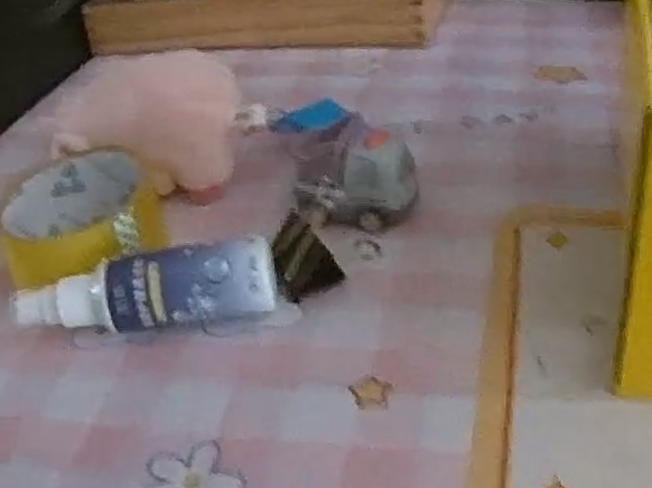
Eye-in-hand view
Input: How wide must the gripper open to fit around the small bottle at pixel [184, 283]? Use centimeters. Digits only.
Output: 3.1
